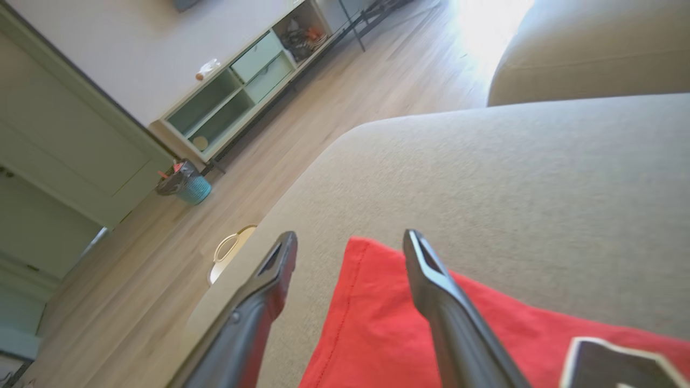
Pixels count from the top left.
How far away from the viewer does the surface at (135,158) sit? [meters] Round it.

2.3

please estimate depth for the surface at (139,15)
[meters] Round it.

1.7

From this vantage point, how far off is the surface at (200,56)? [meters] Round it.

2.0

the depth at the surface at (165,153)? [meters] Round it.

2.1

As seen in the photo, which lies farther from the camera: the surface at (174,86) or the surface at (302,296)?

surface at (174,86)

how far between the surface at (302,296) and the surface at (200,56)
[meters] Round it.

2.4

